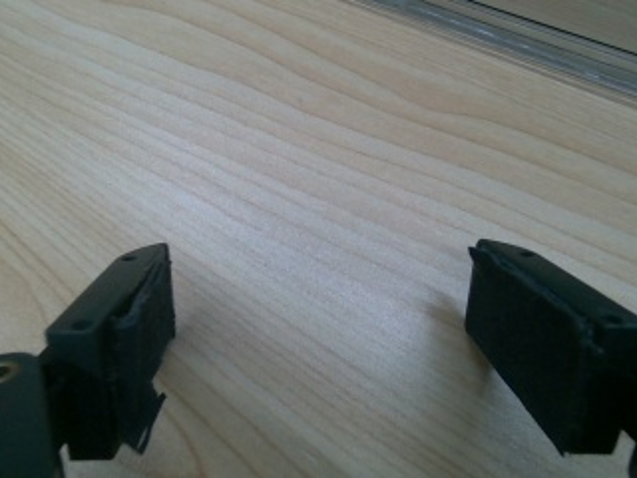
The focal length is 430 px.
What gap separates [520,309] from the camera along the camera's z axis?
78 millimetres

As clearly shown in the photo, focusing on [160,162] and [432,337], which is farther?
[160,162]

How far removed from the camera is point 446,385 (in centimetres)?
10.0

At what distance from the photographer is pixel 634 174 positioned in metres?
0.133

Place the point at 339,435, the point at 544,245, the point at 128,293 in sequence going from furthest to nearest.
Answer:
the point at 544,245 > the point at 339,435 > the point at 128,293

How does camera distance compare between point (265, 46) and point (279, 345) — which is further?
point (265, 46)

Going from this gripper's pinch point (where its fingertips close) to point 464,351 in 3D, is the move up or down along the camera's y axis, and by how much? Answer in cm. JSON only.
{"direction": "down", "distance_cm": 2.0}

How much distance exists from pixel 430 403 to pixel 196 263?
65 mm

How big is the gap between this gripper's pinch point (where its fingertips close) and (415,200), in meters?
0.034

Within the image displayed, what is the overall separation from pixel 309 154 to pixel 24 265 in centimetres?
8.4

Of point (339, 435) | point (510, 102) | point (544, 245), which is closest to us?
point (339, 435)

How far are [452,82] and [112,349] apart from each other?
13.4 centimetres

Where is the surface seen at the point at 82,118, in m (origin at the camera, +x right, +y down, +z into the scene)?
(-0.075, -0.039, 0.132)

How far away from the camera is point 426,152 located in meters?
0.133

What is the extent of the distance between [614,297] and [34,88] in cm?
18.3

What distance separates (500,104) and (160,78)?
0.370 feet

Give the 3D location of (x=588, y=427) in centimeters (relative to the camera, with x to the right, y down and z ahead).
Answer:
(4.1, 2.9, 6.9)

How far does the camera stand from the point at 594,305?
0.069 metres

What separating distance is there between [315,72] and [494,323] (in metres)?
0.102

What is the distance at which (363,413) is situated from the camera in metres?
0.096

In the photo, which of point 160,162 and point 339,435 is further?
point 160,162

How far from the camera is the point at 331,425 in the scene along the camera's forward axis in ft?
0.308

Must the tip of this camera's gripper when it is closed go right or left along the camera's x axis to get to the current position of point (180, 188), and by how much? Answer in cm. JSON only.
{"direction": "left", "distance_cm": 3.9}

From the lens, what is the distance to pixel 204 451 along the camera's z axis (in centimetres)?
8.9

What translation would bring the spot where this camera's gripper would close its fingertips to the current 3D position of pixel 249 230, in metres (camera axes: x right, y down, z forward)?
(-0.018, -0.009, 0.003)

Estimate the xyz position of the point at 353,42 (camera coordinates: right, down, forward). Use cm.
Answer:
(1.2, -7.0, 15.6)

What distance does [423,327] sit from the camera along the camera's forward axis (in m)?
0.106
